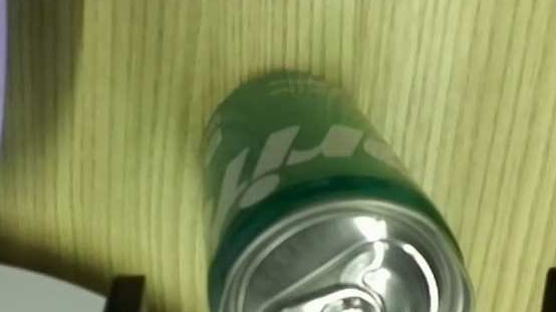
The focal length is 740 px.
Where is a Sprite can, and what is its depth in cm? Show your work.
Location: (341, 290)
Opposite edges: (208, 282), (434, 207)
Size in pixels = sqrt((434 - 208)**2 + (282 - 207)**2) = 238 px
Actual size ~ 5.0 cm
Depth = focal length * actual size / size in pixels = 740 * 5.0 / 238 = 15.5 cm
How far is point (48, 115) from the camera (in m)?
0.240
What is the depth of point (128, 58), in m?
0.234
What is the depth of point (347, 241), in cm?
14.8
